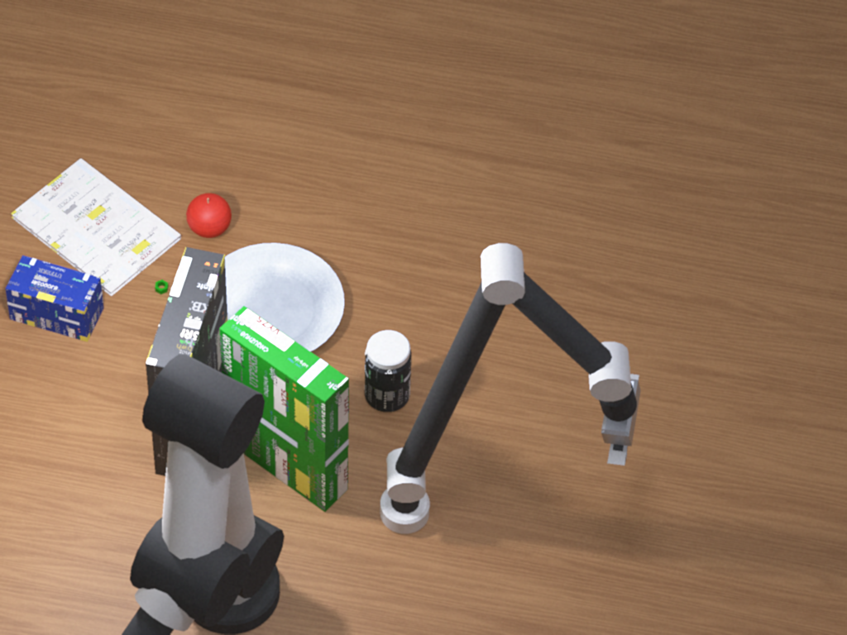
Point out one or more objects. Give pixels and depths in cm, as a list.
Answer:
- jar (387,371): 432.4 cm

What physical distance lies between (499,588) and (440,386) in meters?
0.383

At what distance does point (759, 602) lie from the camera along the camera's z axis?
4241 mm

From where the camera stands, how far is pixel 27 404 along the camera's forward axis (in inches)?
173.43

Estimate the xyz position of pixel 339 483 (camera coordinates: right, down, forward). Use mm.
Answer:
(-123, 243, 4290)

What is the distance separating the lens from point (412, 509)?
4.267 metres

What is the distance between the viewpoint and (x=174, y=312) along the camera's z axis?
4157 mm

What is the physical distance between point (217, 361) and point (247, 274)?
0.250m

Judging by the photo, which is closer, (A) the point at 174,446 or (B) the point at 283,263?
(A) the point at 174,446

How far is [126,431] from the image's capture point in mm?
4382

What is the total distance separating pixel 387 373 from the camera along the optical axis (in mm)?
4324

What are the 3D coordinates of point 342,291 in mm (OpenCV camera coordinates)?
(-126, -40, 4513)

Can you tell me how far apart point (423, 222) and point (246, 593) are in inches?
31.30

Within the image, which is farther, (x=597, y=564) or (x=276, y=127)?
(x=276, y=127)

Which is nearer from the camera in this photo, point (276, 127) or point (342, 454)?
point (342, 454)

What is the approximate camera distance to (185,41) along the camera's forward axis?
15.847 feet

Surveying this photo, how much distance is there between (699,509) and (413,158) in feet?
2.560

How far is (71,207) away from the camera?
4.611 metres
